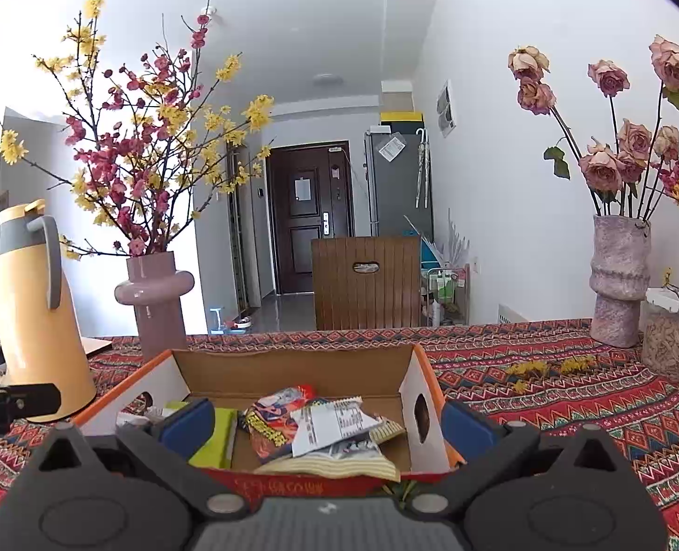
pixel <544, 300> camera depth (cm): 108
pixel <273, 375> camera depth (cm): 42
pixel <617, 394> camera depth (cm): 33
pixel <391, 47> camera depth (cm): 268
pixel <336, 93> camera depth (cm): 400
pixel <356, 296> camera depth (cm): 123
